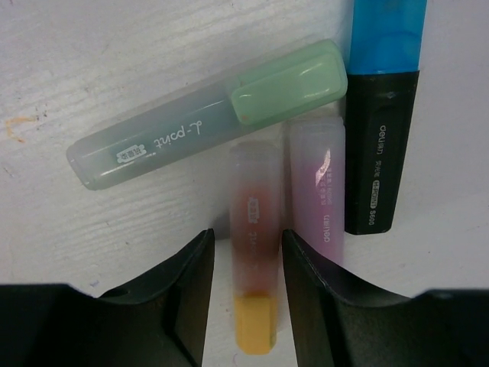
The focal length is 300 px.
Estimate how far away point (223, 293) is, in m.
0.167
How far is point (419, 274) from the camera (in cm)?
16.8
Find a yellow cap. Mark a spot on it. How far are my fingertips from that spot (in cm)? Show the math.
Where the fingertips would meet: at (247, 224), depth ≈ 14.9 cm
Yellow cap: at (255, 311), depth ≈ 14.9 cm
Ahead = object depth - fingertip depth = 14.9 - 14.9 = 0.0 cm
Right of the fingertips ≈ 0.4 cm
Down from the fingertips ≈ 4.4 cm
Total distance = √(ahead² + right² + down²) = √(0.0² + 0.4² + 4.4²) = 4.4 cm
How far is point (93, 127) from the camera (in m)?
0.130
